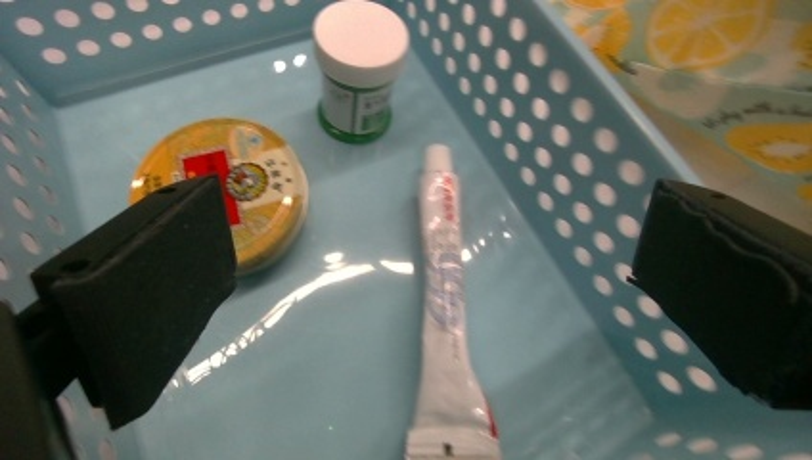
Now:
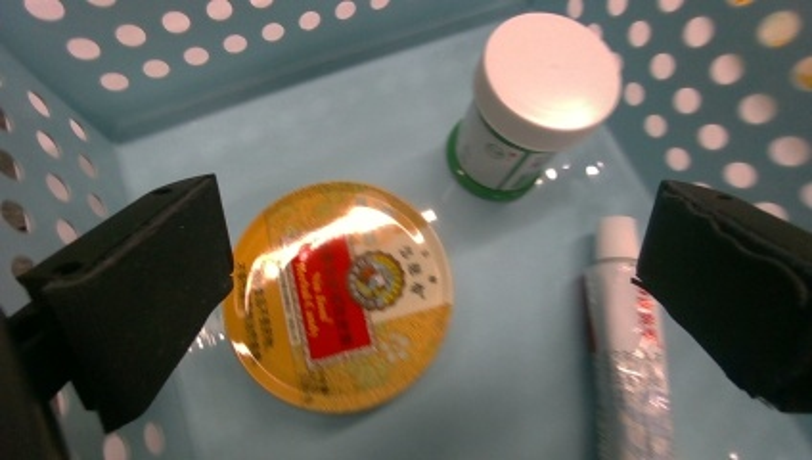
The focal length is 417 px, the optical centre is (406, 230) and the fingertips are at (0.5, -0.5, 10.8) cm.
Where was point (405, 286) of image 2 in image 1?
[268, 185]
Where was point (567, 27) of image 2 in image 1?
[374, 7]
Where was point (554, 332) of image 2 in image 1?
[394, 227]
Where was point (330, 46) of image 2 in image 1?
[230, 40]
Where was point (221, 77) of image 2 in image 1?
[141, 60]
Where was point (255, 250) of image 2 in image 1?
[158, 163]
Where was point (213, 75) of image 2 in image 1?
[135, 58]
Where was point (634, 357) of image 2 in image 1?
[437, 231]
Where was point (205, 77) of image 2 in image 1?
[128, 59]
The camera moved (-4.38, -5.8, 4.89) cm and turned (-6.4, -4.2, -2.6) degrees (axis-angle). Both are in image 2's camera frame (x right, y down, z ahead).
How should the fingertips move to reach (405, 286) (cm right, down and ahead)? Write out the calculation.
In image 1: (268, 185)
Lens distortion: small
With the camera's turn undone = (268, 185) rotated by (6.4, 4.2, 2.6) degrees = (302, 133)
Shift in y = 133 - 286 = -153 px
Pixels from centre = 133 - 230 = -97 px
Depth = (focal length · move down - pixels from centre · move ahead) / shift = (417 · (-5.8) - (-97) · 4.89) / (-153) = (-2418.6 - (-474.33)) / (-153) = -1944.27 / (-153) = 12.7 cm
Right of the camera = (x - centre x) · depth / focal length = (405 - 406) · 12.7 / 417 = 0.0 cm
Down from the camera = (y - centre y) · depth / focal length = (286 - 230) · 12.7 / 417 = 1.7 cm
From the fingertips = (right, down, depth) - fingertips = (0.0, 1.7, 12.7) - (0.5, -0.5, 10.8) = (-0.5, 2.2, 1.9) cm
Between the fingers? no
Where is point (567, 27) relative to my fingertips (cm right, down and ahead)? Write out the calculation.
In image 1: (374, 7)
Lens distortion: small
With the camera's turn undone = (374, 7) rotated by (6.4, 4.2, 2.6) degrees = (415, -57)
Shift in x = 415 - 567 = -152 px
Pixels from centre = 415 - 406 = 9 px
Depth = (focal length · move right - pixels from centre · move ahead) / shift = (417 · (-4.38) - 9 · 4.89) / (-152) = (-1826.46 - 44.01) / (-152) = -1870.47 / (-152) = 12.3 cm
Right of the camera = (x - centre x) · depth / focal length = (567 - 406) · 12.3 / 417 = 4.7 cm
Down from the camera = (y - centre y) · depth / focal length = (27 - 230) · 12.3 / 417 = -6.0 cm
From the fingertips = (right, down, depth) - fingertips = (4.7, -6.0, 12.3) - (0.5, -0.5, 10.8) = (4.2, -5.5, 1.5) cm
Between the fingers? no
